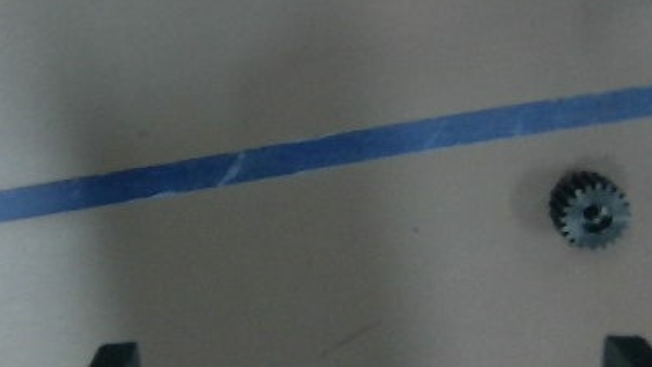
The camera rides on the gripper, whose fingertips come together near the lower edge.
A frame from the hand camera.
Q1. How much should the hand move in the plane normal to the approach direction to point right at the gear? (in m) Positive means right and down.
A1. [0.073, -0.010]

Q2. In the direction the fingers point, how far is the gear ahead of the jaws? (in m)
A2. 0.072

